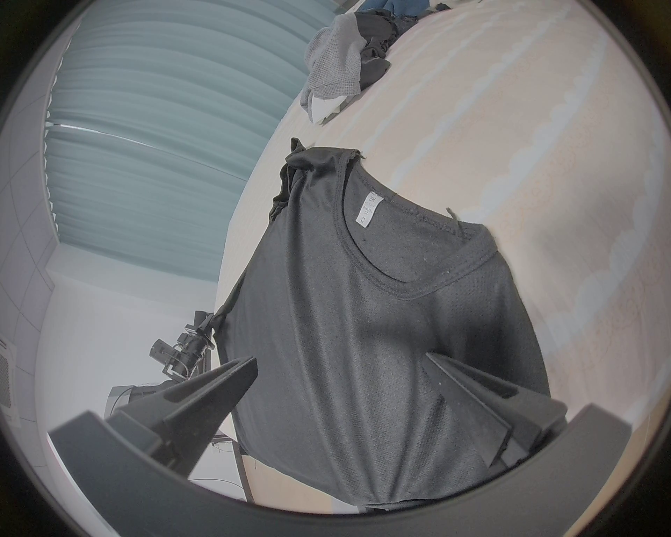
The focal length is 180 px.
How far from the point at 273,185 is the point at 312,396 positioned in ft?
1.547

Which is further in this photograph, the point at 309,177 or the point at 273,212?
the point at 273,212

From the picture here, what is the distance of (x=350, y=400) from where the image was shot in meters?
0.124

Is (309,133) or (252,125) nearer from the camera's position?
(309,133)

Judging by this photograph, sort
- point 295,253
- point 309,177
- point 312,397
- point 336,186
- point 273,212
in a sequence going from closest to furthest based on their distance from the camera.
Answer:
1. point 312,397
2. point 336,186
3. point 295,253
4. point 309,177
5. point 273,212

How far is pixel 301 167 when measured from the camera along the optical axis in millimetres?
266

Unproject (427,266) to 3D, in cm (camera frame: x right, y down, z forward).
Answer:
(5.9, -0.1, 10.7)

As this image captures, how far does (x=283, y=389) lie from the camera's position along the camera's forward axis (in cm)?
19.9

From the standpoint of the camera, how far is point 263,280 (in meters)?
0.320

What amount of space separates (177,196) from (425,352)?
2.048 metres

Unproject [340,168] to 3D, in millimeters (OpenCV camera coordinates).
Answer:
(7, -114, 190)

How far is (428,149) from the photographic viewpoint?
0.121 metres

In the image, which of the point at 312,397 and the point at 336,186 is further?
the point at 336,186

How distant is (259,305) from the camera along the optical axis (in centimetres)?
31.3

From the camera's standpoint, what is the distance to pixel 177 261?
184.6cm

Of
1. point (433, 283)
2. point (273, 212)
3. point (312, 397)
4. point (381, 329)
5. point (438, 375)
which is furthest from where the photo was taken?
point (273, 212)

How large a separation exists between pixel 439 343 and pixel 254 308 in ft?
1.082

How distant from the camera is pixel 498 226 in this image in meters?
0.077

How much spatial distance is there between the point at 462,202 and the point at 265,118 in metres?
1.579

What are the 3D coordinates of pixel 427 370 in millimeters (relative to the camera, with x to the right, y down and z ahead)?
(51, 55, 84)

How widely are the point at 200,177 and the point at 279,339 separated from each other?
1.729 metres

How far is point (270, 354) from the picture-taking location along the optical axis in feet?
0.792

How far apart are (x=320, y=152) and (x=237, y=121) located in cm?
144.4
